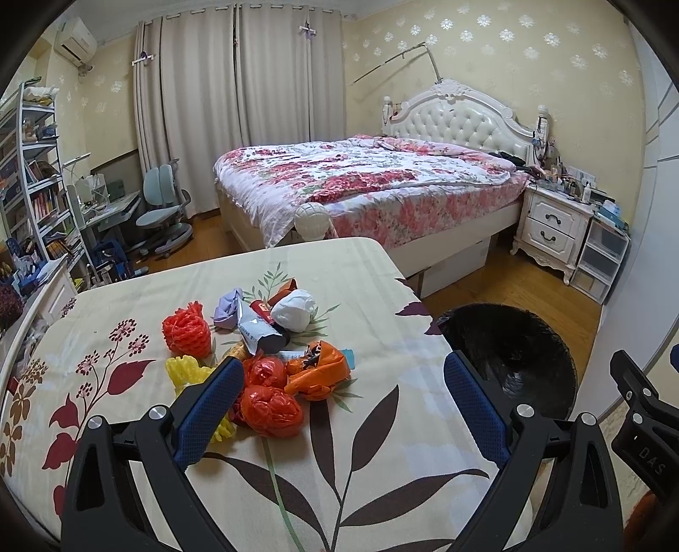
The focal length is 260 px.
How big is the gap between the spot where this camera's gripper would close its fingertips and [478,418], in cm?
7.5

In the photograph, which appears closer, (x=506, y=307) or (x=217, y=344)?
(x=217, y=344)

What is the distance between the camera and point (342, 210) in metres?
0.73

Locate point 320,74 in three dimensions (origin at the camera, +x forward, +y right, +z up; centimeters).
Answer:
(239.1, -24.8, 255.0)

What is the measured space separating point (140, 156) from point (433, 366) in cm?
296.5

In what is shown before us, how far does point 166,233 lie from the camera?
209.3 centimetres

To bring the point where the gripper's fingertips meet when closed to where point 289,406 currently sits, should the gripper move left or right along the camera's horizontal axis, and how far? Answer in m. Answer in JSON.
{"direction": "left", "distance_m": 0.038}

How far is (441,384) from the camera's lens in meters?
0.23

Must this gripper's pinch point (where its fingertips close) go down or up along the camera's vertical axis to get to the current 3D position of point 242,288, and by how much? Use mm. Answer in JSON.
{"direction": "up", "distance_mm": 30}

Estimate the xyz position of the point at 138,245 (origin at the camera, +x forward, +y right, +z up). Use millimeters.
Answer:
(2065, -2085, 410)

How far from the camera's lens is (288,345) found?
27.8 centimetres

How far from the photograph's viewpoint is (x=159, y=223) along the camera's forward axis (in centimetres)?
179.1

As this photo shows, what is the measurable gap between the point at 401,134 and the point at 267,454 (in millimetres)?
3035

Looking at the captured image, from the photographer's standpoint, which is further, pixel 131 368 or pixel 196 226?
pixel 196 226

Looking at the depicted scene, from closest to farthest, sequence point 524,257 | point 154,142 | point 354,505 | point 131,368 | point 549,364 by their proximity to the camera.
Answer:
point 354,505 < point 131,368 < point 549,364 < point 524,257 < point 154,142

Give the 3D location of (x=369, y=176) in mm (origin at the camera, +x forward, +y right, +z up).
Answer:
(862, 100, 383)

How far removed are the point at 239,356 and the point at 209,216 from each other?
2.88 m

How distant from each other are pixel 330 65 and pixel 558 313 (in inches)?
135.19

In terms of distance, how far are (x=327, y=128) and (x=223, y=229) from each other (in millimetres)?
1801

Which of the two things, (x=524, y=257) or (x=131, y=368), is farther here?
(x=524, y=257)

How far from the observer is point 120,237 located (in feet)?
6.35

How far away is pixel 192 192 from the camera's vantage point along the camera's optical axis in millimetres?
2360

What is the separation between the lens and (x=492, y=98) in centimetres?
149.6

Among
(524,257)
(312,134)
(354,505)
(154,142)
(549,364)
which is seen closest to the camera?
(354,505)

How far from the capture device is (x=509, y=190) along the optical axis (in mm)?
1248

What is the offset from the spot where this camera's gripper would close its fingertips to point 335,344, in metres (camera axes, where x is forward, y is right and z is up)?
(0.147, -0.006, -0.029)

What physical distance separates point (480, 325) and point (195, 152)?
2874 mm
